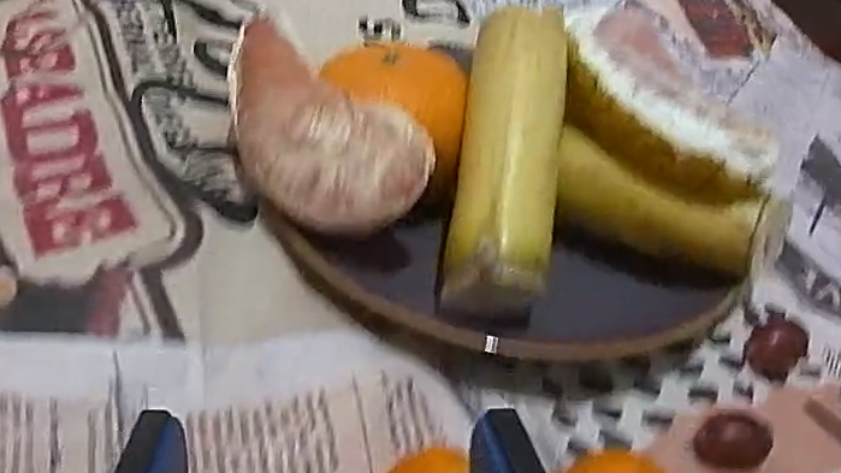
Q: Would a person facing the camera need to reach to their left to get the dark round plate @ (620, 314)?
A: yes
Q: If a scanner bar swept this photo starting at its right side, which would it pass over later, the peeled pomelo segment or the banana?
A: the peeled pomelo segment
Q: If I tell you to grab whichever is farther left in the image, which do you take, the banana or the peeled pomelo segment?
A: the peeled pomelo segment
